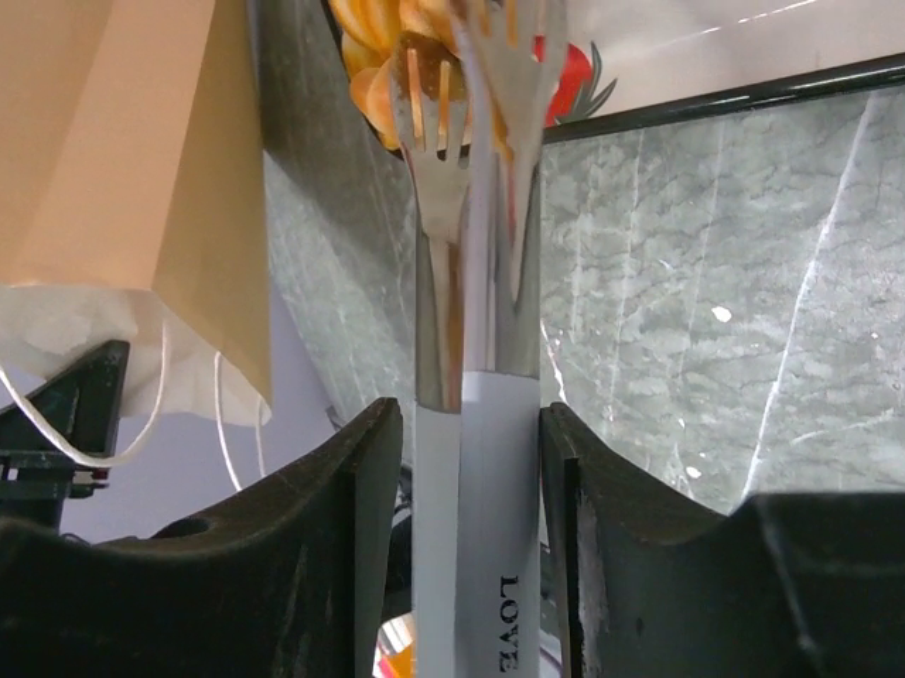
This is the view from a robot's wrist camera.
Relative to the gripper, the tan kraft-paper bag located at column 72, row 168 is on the left.
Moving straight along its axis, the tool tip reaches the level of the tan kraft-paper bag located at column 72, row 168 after 0.16 m.
